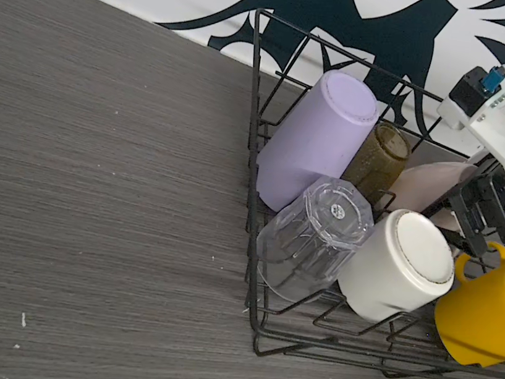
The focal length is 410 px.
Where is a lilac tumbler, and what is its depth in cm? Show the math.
Pixel: (321, 135)
Edges: (265, 203), (364, 84)
Size in the image = √((364 − 265)² + (203 − 84)²) = 155 px
True size ≈ 14.3 cm
Distance = focal length × true size ÷ size in the image = 410 × 14.3 ÷ 155 = 37.8 cm
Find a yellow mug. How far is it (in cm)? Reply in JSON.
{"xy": [498, 317], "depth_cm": 40.2}
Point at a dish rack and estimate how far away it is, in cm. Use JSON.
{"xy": [313, 327], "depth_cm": 41.7}
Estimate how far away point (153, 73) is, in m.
0.489
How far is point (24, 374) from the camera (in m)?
0.287
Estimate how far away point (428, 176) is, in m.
0.466
